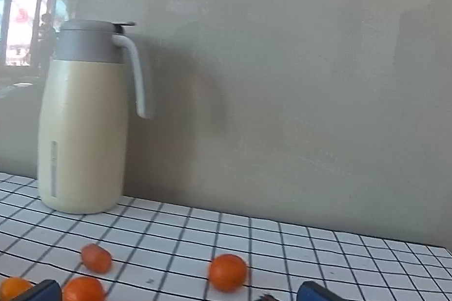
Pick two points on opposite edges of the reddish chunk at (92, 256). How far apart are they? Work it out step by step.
Physical span: about 3.9 cm
Opposite edges: (81, 250), (111, 268)
Span in pixels = sqrt((111 - 81)^2 + (268 - 250)^2) = 35 px
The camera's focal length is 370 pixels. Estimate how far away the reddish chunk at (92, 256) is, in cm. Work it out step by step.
Distance = focal length * physical span / span in pixels = 370 * 3.9 / 35 = 41.2 cm
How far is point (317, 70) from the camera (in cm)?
53.3
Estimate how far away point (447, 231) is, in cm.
56.5
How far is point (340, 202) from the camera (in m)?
0.590
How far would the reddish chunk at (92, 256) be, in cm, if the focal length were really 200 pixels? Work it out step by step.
Distance = focal length * physical span / span in pixels = 200 * 3.9 / 35 = 22.3 cm
